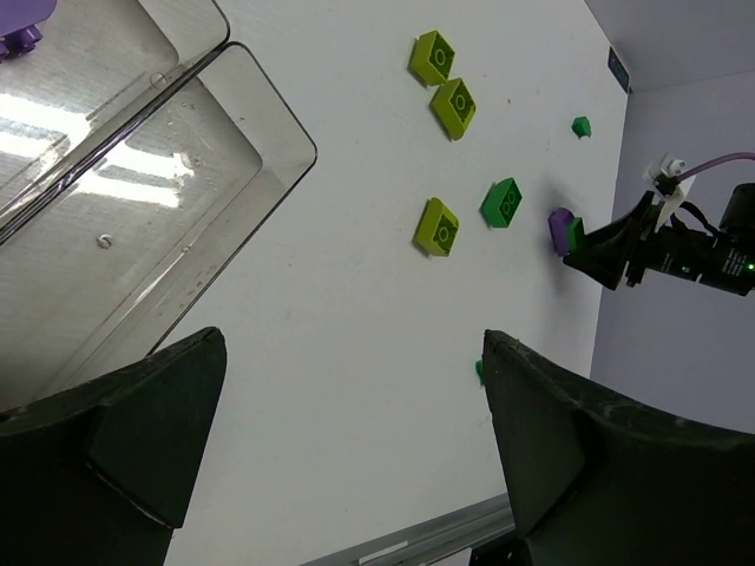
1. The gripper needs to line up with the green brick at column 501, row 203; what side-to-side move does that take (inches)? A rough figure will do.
Right 6 in
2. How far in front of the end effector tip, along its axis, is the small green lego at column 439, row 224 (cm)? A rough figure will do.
Roughly 24 cm
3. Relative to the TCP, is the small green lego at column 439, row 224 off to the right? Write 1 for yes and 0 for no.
1
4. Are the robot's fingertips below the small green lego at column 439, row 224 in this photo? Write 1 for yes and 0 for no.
1
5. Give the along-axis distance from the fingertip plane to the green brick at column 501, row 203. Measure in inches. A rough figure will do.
Roughly 12 in
